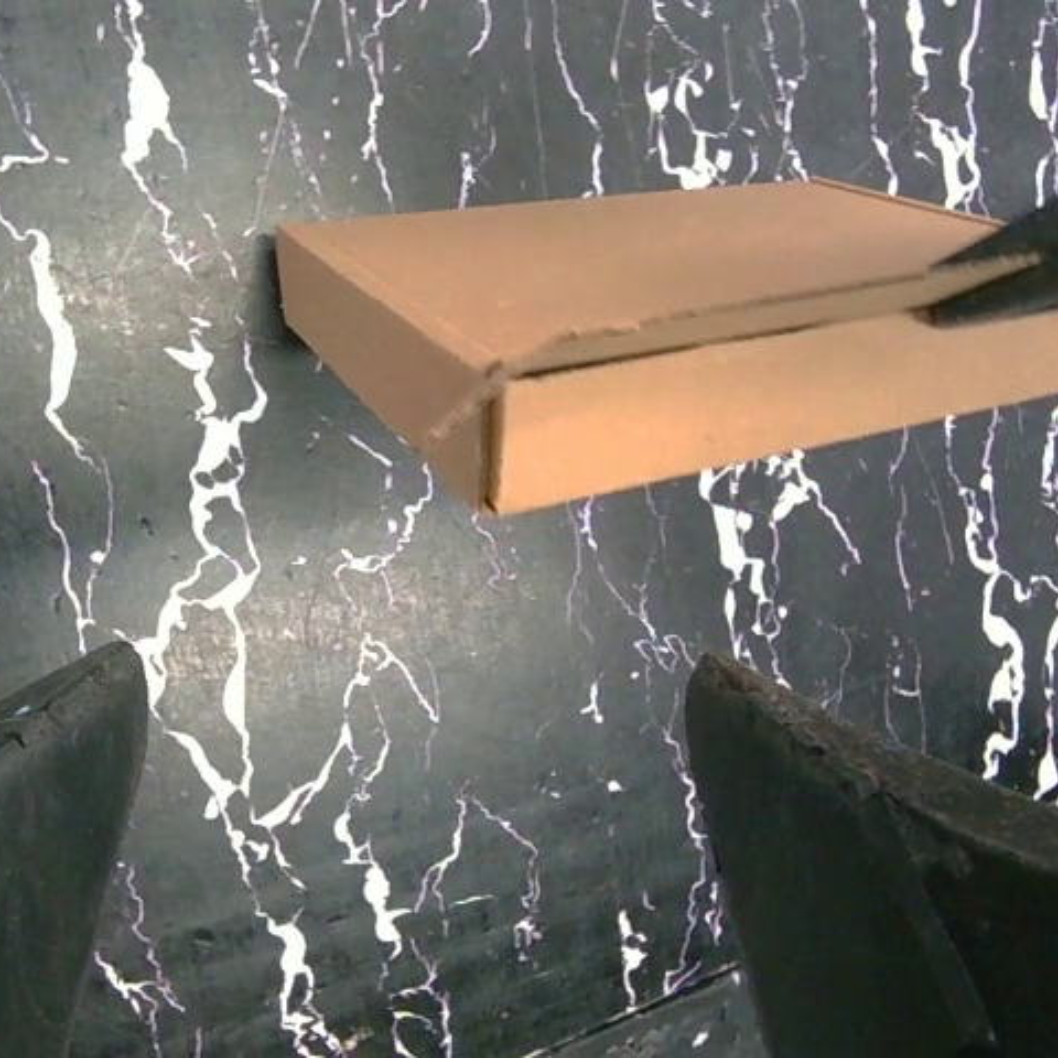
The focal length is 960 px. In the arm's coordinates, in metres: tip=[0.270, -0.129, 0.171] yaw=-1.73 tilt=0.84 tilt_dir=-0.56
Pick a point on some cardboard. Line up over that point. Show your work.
Cardboard: pixel (611, 342)
Where the gripper would land: (216, 538)
Gap right in the image ~ 0.049 m
Gap up in the image ~ 0.051 m
Image right, in the arm's axes = (cos(yaw), sin(yaw)) = (cos(-1.73), sin(-1.73)) = (-0.159, -0.987)
Image up, in the arm's axes = (-sin(yaw), cos(yaw)) = (0.987, -0.159)
Move = gap right * image right + gap up * image up = 0.049 * (-0.159, -0.987) + 0.051 * (0.987, -0.159) = (0.043, -0.056) m
New position = tip + move = (0.270, -0.129) + (0.043, -0.056) = (0.313, -0.185) m
Length of the move = sqrt(0.043**2 + (-0.056)**2) = 0.071 m
Lined up to begin with (within 0.02 m)? 0.071 >= 0.02, so no
